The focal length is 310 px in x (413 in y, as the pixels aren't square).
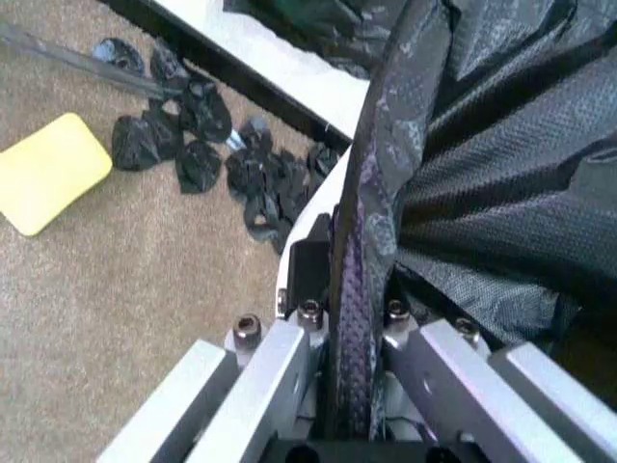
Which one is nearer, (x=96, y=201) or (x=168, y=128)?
(x=96, y=201)

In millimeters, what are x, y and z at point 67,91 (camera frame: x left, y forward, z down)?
(313, 400, -139)

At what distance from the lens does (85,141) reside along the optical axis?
0.381 m

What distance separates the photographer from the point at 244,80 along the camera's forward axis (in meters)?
0.545

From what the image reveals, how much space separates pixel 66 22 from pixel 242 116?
26.2 cm

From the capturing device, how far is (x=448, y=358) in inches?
2.80

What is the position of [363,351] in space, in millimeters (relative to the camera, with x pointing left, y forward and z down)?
(-15, 84, 24)

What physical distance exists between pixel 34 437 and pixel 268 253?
13.59 inches

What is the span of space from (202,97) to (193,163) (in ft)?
0.295

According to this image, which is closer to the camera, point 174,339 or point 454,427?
point 454,427

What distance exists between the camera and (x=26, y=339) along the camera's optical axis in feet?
1.115

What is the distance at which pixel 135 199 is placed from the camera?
0.433m

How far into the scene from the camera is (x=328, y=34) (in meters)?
0.342

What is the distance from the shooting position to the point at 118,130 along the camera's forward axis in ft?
1.399

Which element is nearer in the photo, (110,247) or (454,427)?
(454,427)

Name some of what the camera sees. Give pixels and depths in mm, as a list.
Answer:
- flat yellow sponge (51, 171): 355 mm
- tan carpet (116, 290): 401 mm

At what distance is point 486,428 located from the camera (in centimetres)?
6.1

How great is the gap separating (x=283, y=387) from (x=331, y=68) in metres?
0.510
